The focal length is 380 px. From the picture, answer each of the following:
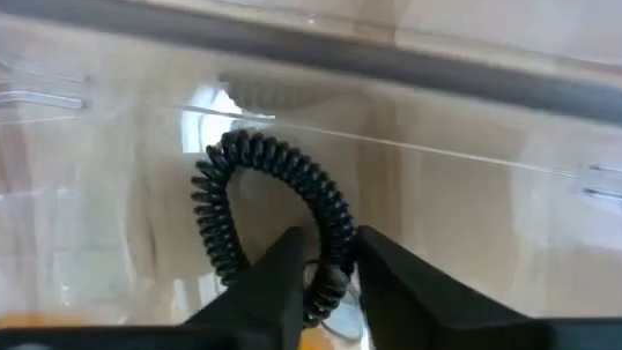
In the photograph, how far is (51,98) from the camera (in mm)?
98

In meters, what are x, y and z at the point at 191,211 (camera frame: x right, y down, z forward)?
(-0.034, 0.010, 0.104)

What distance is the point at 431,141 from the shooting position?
0.104m

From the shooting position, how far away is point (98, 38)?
0.315 feet

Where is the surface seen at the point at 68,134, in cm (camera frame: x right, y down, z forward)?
(-6.6, -1.1, 10.0)

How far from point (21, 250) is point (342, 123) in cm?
9.9

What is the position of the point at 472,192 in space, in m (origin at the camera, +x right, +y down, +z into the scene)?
(0.045, 0.005, 0.107)

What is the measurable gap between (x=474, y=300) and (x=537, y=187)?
58mm

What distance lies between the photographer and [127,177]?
0.336 ft

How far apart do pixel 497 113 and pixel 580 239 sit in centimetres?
4.6

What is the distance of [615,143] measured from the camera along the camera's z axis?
106 mm

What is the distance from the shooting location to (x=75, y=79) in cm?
9.7

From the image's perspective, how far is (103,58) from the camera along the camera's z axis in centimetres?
9.7

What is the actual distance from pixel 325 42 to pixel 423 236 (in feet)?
0.198

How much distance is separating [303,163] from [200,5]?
0.048m

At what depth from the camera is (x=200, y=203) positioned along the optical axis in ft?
0.339

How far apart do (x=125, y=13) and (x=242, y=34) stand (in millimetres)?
30

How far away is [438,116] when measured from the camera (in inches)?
4.03
